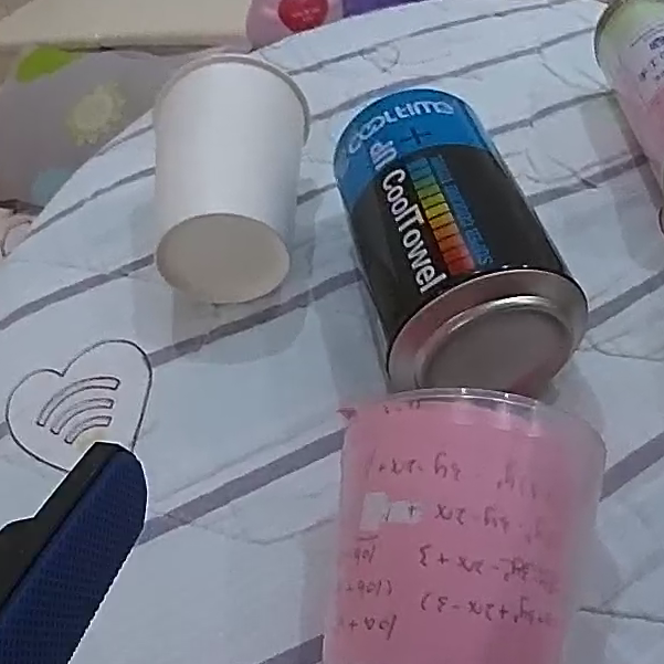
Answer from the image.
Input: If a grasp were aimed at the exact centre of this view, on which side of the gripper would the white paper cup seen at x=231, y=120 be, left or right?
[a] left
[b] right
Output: [a] left
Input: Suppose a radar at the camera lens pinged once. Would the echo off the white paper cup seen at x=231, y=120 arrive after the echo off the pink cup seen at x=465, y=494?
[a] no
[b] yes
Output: [b] yes
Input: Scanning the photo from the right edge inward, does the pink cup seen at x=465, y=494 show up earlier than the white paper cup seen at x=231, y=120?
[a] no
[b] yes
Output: [b] yes
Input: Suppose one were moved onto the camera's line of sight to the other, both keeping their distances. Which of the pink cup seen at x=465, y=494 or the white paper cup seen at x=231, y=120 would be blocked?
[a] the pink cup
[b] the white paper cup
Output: [b] the white paper cup
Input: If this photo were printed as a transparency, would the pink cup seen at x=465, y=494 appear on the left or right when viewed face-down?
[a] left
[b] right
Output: [a] left
